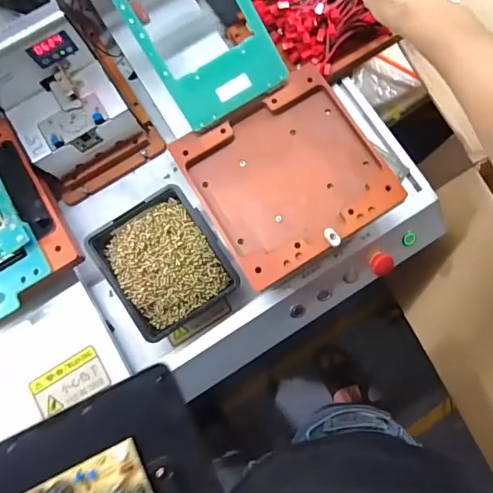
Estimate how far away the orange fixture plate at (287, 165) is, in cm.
50.2
